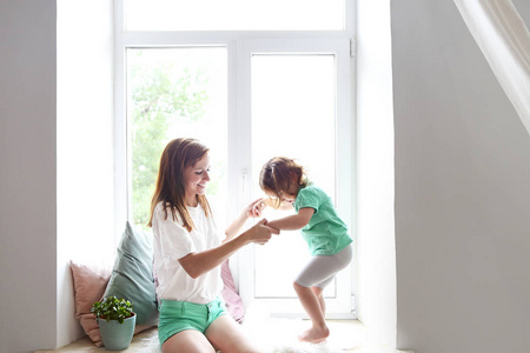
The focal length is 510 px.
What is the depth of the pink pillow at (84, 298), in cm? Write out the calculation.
Edge pixels: (104, 268), (94, 344)
Real size ~ 34.4 cm
Apparent size = sqrt((104 - 94)**2 + (344 - 268)**2) = 77 px
Distance from the camera = focal length * real size / apparent size = 510 * 34.4 / 77 = 227.8 cm
